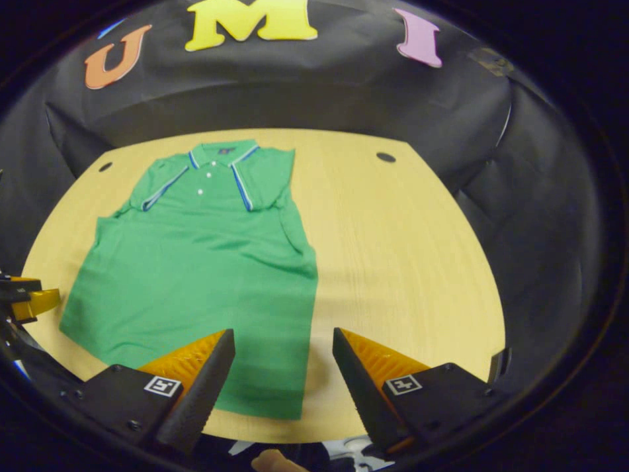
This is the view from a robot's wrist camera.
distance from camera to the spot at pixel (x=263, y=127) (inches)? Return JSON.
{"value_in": 21.8}
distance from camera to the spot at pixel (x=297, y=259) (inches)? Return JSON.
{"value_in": 10.7}
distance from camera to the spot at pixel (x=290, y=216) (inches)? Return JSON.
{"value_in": 12.7}
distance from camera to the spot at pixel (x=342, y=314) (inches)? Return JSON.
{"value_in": 9.2}
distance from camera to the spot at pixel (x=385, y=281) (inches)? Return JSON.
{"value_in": 10.7}
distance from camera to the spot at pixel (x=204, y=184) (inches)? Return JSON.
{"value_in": 14.2}
